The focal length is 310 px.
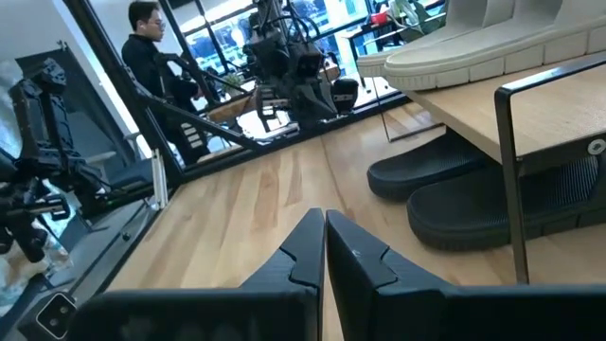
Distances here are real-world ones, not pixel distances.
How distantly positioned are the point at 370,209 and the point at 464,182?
0.117 m

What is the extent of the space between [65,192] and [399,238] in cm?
78.6

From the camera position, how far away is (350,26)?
3.182 m

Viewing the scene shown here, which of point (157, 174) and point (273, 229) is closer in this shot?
point (273, 229)

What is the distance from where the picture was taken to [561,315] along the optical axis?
0.035 metres

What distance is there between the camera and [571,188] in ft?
0.902

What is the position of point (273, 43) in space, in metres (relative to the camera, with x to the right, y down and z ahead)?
(-0.050, -0.215, 0.514)

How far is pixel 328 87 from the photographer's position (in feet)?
1.673

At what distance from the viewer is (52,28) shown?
1638 millimetres

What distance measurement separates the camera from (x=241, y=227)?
480 millimetres

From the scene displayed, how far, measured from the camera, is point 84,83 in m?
1.562

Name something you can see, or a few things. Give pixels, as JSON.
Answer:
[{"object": "person", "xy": [147, 47]}]

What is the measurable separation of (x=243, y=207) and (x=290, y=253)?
1.577ft

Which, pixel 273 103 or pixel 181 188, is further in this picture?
pixel 181 188

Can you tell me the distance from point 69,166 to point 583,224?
36.69 inches

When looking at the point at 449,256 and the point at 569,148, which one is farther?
the point at 449,256

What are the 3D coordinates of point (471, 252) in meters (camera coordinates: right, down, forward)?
(0.158, 0.076, 0.287)

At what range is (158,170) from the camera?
2.274 feet
